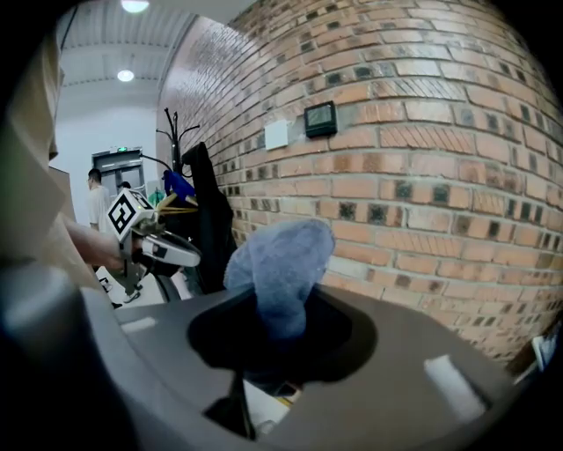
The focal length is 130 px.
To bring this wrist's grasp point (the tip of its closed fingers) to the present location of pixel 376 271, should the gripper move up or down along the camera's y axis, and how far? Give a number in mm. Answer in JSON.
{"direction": "down", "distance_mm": 88}

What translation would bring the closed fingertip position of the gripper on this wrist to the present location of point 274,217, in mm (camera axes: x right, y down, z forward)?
(-29, -67, 386)

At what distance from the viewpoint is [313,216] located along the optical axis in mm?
391

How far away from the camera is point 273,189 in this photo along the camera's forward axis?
458 mm

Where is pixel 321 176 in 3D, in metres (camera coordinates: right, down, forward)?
(0.103, -0.121, 0.344)

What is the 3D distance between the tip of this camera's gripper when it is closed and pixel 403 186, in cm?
32.6

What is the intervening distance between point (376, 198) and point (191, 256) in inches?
15.62

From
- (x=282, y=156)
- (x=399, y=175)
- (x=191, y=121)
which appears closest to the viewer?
(x=399, y=175)

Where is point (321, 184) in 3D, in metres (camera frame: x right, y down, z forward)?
(0.104, -0.100, 0.349)

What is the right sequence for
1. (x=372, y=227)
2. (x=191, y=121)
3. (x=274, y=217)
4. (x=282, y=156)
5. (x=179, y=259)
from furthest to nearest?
(x=191, y=121)
(x=274, y=217)
(x=282, y=156)
(x=372, y=227)
(x=179, y=259)

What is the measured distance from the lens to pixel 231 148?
1.790ft

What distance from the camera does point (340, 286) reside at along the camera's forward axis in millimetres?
391

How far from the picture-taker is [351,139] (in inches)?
10.63

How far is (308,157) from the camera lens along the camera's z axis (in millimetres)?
351

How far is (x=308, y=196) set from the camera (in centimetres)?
38.5

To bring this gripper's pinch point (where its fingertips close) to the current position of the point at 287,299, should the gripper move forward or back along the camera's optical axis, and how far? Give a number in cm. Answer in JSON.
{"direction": "back", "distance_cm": 2.7}

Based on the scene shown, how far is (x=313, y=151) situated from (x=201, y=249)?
648mm

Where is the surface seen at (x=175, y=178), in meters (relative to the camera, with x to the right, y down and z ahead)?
(-0.546, -0.215, 0.543)

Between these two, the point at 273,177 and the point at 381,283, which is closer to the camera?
the point at 381,283

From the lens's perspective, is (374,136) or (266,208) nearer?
(374,136)

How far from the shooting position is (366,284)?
336 mm

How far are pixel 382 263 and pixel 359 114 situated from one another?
38.2 centimetres

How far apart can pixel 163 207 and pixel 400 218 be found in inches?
34.54

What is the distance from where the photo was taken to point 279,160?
16.22 inches

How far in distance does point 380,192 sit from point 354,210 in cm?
7.8

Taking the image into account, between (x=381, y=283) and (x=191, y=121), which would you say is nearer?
(x=381, y=283)

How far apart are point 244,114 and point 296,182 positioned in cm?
38.0
